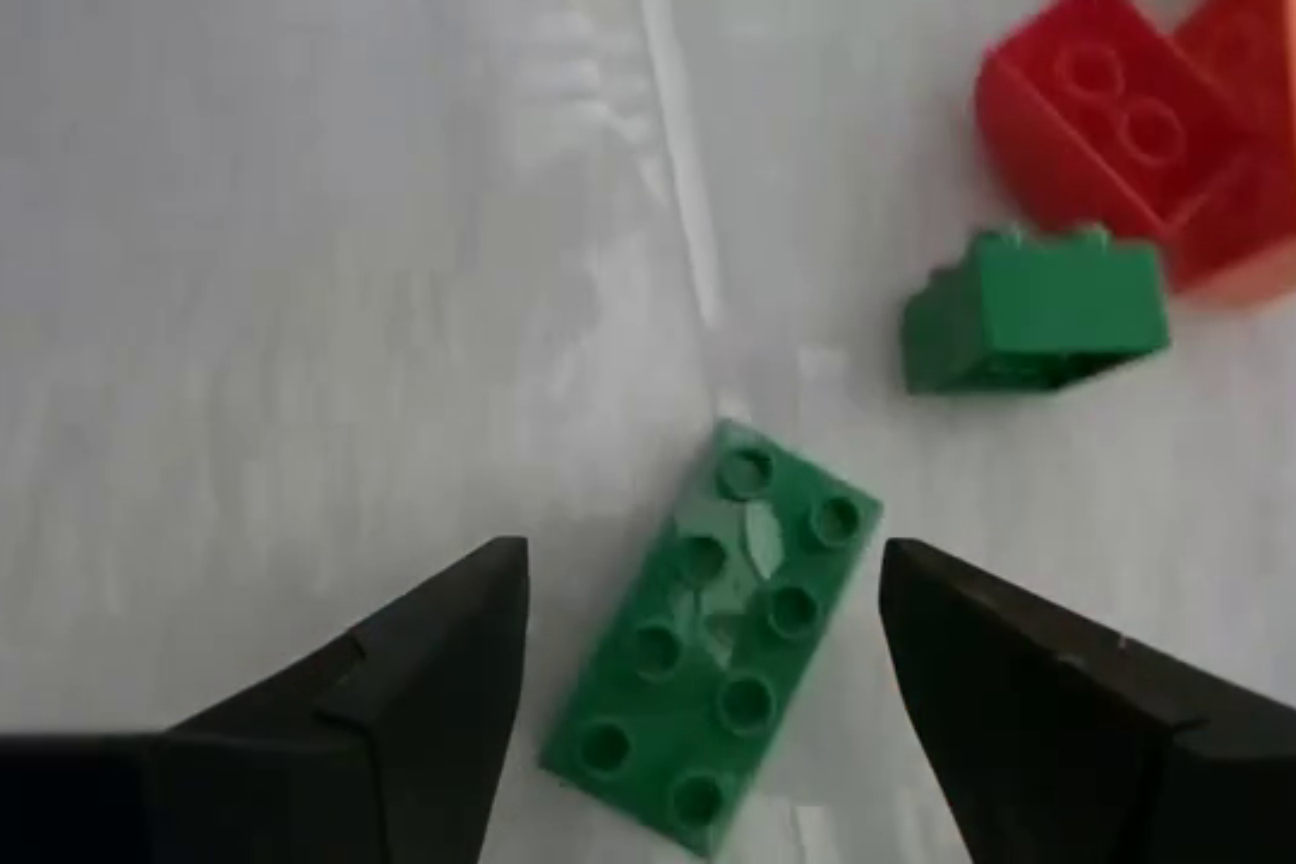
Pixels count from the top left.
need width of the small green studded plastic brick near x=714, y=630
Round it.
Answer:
Just about 3 centimetres.
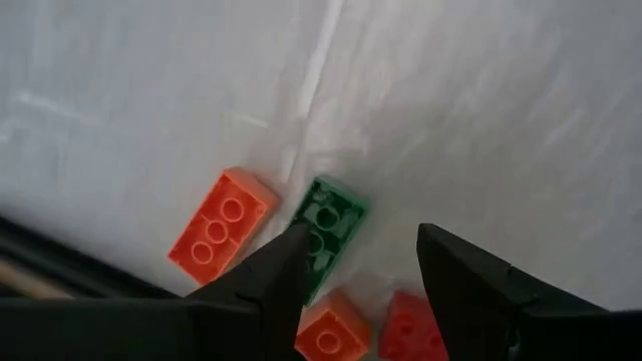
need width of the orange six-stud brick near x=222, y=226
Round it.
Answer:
Just about 3 centimetres.
